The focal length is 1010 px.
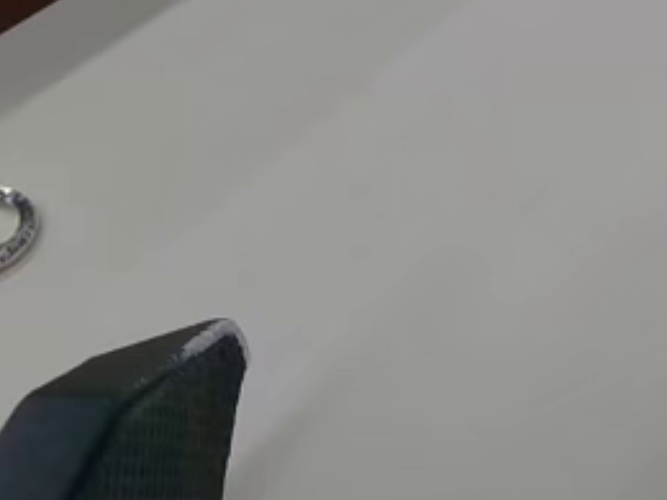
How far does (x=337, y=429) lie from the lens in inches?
5.45

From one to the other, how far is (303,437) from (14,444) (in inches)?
2.73

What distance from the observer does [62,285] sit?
16.5 cm

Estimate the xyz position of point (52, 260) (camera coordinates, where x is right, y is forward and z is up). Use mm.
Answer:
(-43, 169, -2)

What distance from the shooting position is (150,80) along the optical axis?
19.9 cm

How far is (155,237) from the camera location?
170 millimetres

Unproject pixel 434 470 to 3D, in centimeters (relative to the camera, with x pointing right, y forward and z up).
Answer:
(1.3, 13.2, -2.9)

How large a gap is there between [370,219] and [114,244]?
0.041 meters

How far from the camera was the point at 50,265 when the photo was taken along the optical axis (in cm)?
16.8

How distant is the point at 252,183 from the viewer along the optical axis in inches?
6.91

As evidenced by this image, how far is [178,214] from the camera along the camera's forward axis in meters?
0.173

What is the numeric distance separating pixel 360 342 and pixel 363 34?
0.252 ft

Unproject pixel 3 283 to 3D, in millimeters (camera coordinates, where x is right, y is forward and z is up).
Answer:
(-50, 166, -5)

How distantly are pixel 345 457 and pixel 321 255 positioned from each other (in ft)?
0.123

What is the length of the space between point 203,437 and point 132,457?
0.061ft

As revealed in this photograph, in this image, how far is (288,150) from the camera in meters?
0.180

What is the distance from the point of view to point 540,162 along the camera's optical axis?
0.169 metres
